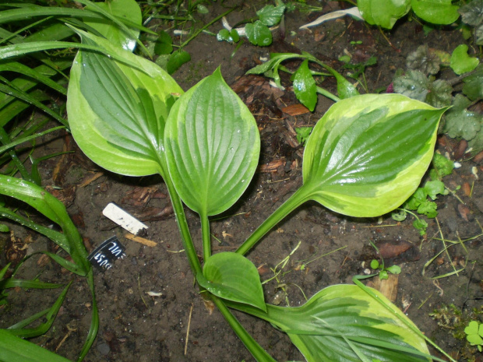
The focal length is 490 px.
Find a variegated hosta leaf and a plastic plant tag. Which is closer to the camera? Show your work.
Variegated hosta leaf: at (120, 108), depth ≈ 48.6 cm
Plastic plant tag: at (124, 219), depth ≈ 56.0 cm
Depths: 48.6 < 56.0
Closer: variegated hosta leaf
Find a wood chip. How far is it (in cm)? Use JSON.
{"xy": [140, 240], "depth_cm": 56.4}
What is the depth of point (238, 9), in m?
0.65
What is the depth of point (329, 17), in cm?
63.2
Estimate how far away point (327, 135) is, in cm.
48.5
